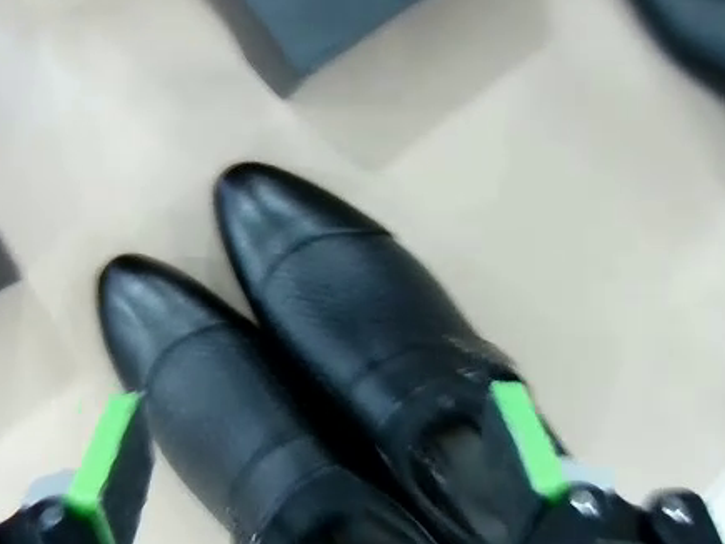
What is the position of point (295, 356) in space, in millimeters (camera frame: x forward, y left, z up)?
(281, 31, -40)

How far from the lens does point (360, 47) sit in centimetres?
35.6

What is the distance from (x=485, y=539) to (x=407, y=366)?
3.34 inches

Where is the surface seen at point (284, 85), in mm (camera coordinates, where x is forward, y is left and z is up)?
(324, 43, 104)

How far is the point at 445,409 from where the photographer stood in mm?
237

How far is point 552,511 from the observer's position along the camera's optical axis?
95mm

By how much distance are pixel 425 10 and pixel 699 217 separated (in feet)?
0.742

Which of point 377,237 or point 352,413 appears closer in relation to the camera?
point 352,413

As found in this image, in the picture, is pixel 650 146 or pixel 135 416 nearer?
pixel 135 416

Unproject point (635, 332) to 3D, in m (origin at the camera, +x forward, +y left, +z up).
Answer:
(0.349, -0.170, -0.039)

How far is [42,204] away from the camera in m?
0.333

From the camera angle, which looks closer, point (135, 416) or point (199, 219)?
point (135, 416)

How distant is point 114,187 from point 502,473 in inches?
11.57

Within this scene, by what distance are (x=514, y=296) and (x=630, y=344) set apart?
0.084 meters

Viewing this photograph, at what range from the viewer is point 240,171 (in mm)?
309

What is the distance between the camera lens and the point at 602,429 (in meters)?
0.341

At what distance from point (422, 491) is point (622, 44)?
1.040ft

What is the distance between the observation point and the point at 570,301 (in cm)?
34.8

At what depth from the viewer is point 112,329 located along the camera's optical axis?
294 mm

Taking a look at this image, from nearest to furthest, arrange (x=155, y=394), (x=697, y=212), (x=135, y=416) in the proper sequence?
(x=135, y=416), (x=155, y=394), (x=697, y=212)

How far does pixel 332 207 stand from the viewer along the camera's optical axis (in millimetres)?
310

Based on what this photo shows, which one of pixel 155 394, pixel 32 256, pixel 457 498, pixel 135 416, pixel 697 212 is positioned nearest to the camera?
pixel 135 416

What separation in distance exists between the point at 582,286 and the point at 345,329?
6.30 inches
